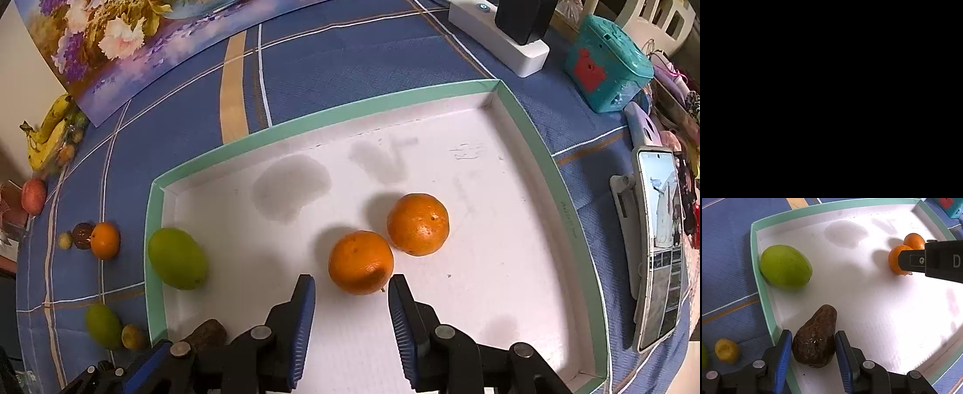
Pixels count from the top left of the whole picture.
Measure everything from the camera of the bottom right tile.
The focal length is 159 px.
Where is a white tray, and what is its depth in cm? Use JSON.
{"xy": [762, 275], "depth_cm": 14.3}
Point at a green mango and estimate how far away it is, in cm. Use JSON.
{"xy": [785, 266], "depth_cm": 13.2}
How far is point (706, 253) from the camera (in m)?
0.18
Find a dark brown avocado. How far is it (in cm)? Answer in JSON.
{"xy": [815, 343], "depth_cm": 10.9}
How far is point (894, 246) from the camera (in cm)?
18.4
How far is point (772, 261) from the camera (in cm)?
13.2
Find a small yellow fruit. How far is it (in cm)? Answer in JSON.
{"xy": [727, 350], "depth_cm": 11.7}
